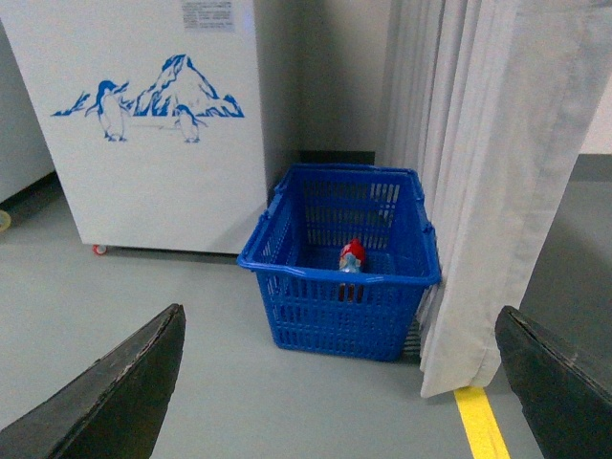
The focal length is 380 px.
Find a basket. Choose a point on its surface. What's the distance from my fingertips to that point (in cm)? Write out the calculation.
Where the fingertips would meet: at (336, 319), depth ~ 10.0 cm
Basket: at (325, 306), depth ~ 66.0 cm
Ahead = object depth - fingertip depth = 66.0 - 10.0 = 56.0 cm
Right of the fingertips ~ 2.5 cm
Down from the fingertips ~ 10.3 cm
Straight-line distance = sqrt(ahead**2 + right**2 + down**2) = sqrt(56.0**2 + 2.5**2 + 10.3**2) = 57.0 cm
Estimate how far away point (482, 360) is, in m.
0.59
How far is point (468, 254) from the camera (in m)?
0.48
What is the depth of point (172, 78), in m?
0.69
